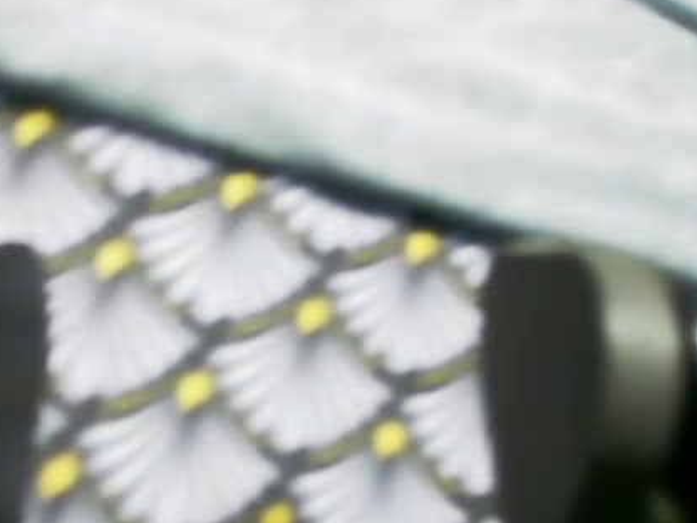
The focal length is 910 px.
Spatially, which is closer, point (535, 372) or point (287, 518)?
point (535, 372)

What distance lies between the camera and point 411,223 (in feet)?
0.615

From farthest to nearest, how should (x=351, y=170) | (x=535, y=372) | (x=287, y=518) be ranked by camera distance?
(x=351, y=170)
(x=287, y=518)
(x=535, y=372)

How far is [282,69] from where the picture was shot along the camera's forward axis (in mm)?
184

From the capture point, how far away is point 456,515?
17.1cm

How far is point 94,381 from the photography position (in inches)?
6.02

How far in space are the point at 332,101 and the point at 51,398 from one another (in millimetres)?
81

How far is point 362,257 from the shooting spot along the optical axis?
0.593 ft

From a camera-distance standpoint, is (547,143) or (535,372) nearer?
(535,372)

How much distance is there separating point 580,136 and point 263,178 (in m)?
0.075

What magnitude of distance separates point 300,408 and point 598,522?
8.7cm

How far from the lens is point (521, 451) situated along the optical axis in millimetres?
96

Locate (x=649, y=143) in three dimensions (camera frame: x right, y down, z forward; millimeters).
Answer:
(68, -26, 217)

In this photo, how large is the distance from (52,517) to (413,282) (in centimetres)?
8.2

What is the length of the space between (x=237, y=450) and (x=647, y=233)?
0.107 metres

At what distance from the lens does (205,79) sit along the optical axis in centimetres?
17.6

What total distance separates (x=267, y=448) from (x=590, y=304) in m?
0.089

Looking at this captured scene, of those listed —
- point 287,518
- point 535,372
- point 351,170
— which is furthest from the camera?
point 351,170

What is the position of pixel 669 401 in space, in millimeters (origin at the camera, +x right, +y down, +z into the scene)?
(28, 12, 81)

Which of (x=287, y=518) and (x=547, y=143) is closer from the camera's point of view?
(x=287, y=518)

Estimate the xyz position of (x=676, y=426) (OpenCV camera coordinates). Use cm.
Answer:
(2.9, 1.5, 8.1)

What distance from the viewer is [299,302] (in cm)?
17.3

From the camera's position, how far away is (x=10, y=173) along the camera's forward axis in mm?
159
